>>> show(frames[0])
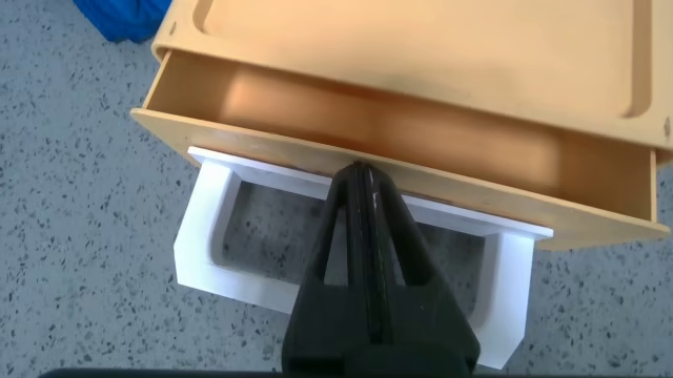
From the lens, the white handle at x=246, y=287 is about 141 millimeters away.
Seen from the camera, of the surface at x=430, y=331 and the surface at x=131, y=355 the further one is the surface at x=131, y=355.
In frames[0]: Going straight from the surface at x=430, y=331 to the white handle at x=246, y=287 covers 89 millimeters.
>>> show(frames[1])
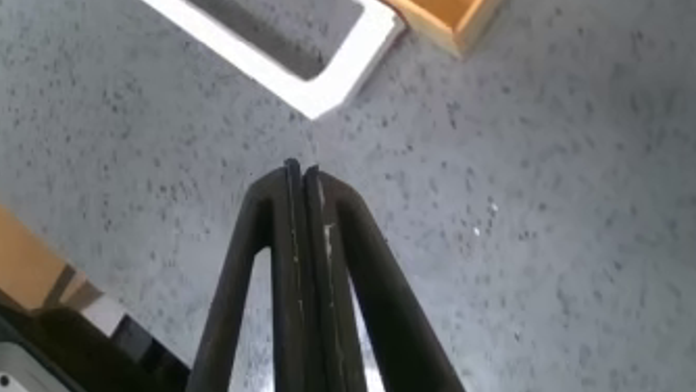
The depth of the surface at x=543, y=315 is 318 millimeters.
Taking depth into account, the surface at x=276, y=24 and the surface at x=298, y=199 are 245 millimeters apart.
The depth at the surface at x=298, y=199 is 113 millimeters.
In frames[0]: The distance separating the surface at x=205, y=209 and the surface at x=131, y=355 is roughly 92 millimeters.
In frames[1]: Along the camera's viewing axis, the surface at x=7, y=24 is 370 millimeters out.
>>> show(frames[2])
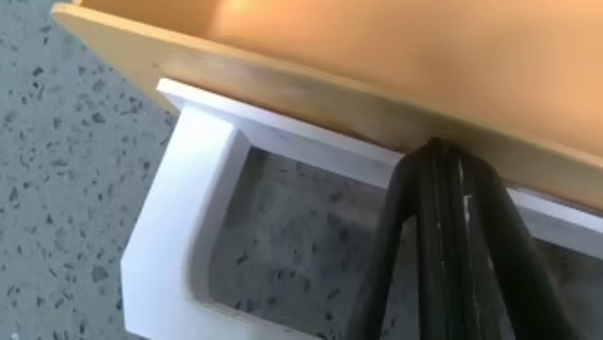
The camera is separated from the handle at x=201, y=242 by 148 millimeters.
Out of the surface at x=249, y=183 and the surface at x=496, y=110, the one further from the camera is the surface at x=249, y=183.
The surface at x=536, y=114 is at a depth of 155 millimeters.
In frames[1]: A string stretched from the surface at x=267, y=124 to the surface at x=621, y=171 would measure 162 millimeters.
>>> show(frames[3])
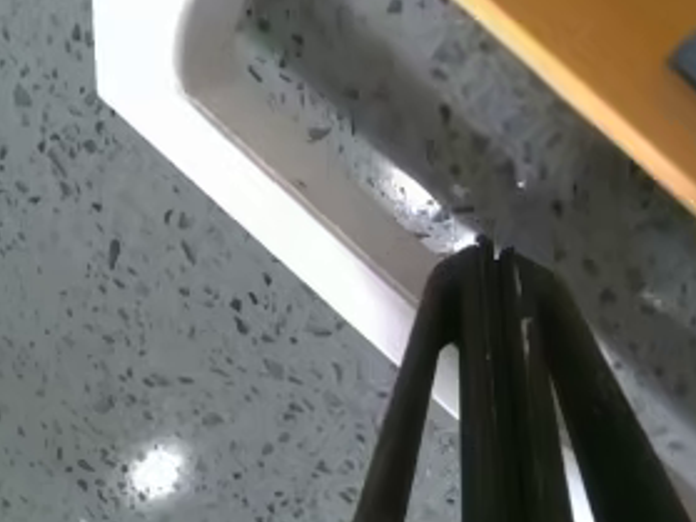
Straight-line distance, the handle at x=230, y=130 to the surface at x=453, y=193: 43 millimeters.
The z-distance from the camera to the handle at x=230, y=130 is 134 millimeters.
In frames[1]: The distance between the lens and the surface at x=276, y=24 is 340 millimeters.
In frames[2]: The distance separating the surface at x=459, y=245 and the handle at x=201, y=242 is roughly 73 millimeters.
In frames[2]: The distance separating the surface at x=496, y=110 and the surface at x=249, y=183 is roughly 76 millimeters.
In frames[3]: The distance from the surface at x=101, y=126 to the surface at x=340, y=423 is 82 millimeters.
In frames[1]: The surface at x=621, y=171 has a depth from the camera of 312 millimeters.
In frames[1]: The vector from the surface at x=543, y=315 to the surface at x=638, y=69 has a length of 114 millimeters.
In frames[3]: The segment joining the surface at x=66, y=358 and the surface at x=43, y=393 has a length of 15 millimeters.
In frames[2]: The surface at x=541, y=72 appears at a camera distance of 159 millimeters.
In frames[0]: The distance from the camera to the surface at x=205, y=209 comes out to 148 millimeters.
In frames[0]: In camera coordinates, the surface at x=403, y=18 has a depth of 134 millimeters.
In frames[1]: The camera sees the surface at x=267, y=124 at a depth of 342 millimeters.
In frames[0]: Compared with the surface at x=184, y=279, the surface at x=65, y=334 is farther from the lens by 33 millimeters.
